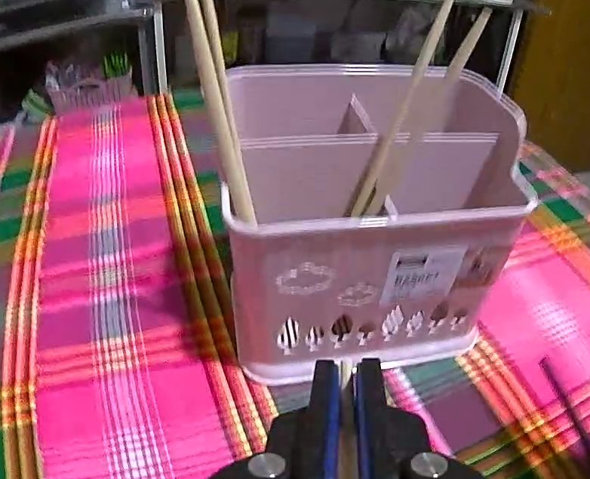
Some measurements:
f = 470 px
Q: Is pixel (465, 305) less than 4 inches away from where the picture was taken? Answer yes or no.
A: No
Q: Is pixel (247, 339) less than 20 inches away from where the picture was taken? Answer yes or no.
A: Yes
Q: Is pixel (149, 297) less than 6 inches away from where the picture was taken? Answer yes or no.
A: No
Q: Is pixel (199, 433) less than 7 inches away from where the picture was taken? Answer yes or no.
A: No
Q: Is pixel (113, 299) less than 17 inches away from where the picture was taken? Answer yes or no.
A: Yes
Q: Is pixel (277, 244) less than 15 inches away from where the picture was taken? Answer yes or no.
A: Yes
